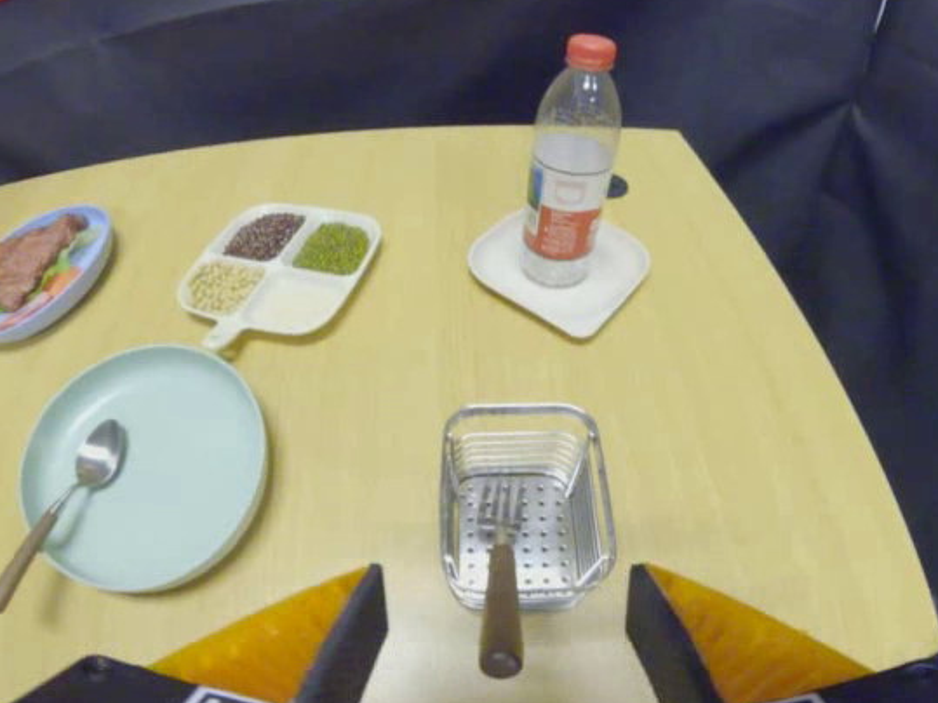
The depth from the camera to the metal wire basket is 0.31 m.
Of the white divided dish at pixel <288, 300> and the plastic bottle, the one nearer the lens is the plastic bottle.
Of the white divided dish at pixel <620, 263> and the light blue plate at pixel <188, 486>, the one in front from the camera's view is the light blue plate.
